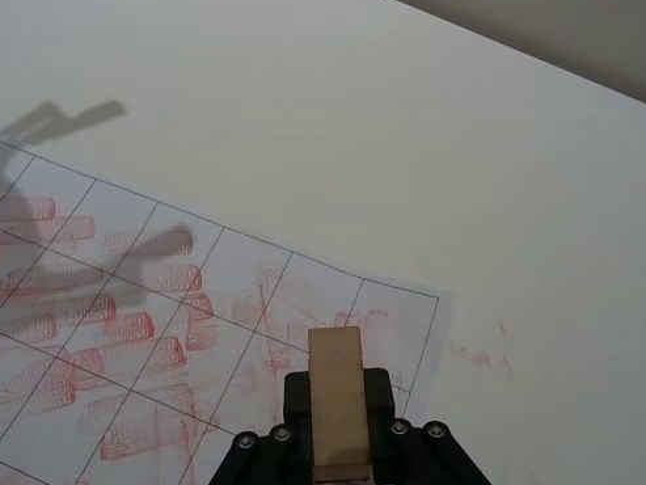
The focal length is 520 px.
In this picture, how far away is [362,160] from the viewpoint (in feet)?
0.82

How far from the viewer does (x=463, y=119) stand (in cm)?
26.6

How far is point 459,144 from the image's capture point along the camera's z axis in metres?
0.26

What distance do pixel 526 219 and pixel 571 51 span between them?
0.12 m

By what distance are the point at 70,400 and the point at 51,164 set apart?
11.3cm

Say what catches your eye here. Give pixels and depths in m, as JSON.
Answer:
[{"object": "stamp", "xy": [338, 400], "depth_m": 0.158}]

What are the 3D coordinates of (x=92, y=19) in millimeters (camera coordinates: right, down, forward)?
(-128, -124, 287)

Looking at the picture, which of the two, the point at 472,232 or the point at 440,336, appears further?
the point at 472,232

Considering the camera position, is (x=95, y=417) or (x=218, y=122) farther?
(x=218, y=122)

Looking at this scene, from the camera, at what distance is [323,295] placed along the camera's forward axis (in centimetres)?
21.5

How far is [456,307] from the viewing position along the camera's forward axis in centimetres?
21.7

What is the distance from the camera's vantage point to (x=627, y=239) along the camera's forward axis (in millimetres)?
237

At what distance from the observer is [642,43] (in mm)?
267

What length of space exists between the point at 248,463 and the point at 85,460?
0.249ft

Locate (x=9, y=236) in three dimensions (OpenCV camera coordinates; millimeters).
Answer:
(-134, -2, 220)

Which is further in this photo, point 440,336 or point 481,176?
point 481,176

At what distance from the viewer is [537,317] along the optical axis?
0.22m

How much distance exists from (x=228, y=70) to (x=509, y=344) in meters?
0.19
